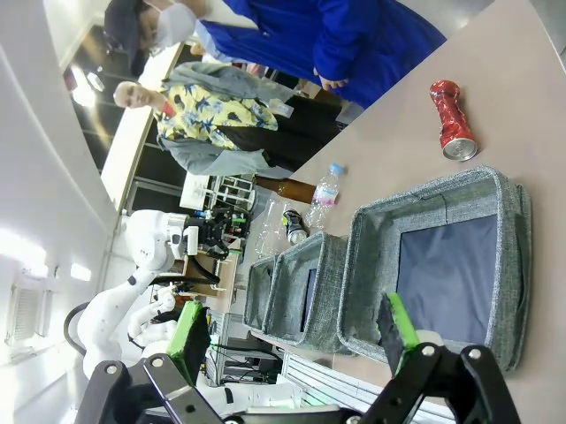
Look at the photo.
Prompt: How much farther into the scene does the point at [38, 228] lie than the point at [294, 338] (m)?
Response: approx. 1.697 m

Prompt: What's the distance to the point at [53, 242] from the camera position (m)?
Response: approx. 2.849 m

Prompt: The point at [294, 338] from the point at [74, 200], distance (m)?
Response: approx. 3.740 m

